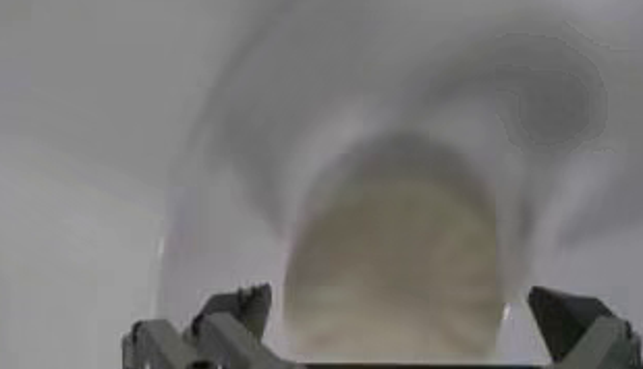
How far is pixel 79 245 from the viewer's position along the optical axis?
27.8 cm

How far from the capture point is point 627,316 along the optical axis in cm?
24.8

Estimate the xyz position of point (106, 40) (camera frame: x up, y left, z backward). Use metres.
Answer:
(0.057, 0.085, -0.273)

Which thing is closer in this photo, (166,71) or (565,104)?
(565,104)

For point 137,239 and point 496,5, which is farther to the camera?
point 137,239

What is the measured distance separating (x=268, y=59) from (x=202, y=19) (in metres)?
0.04

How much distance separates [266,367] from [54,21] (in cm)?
18.4

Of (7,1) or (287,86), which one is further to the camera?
(7,1)

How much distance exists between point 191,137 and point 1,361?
0.12m

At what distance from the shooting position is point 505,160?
0.817 feet

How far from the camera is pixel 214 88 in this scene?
268 mm

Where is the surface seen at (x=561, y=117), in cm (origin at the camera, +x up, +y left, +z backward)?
(2.5, -8.9, -24.5)

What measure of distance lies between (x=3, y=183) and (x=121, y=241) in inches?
2.12

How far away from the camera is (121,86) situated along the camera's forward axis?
0.895ft

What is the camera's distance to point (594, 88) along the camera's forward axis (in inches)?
9.52

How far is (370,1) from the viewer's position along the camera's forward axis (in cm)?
23.7

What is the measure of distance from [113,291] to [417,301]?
120mm

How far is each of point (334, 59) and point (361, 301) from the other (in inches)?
3.56

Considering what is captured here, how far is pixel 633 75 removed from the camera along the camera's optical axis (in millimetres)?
239

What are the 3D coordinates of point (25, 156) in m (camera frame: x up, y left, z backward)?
(0.012, 0.117, -0.279)

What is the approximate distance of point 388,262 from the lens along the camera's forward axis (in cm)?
25.1
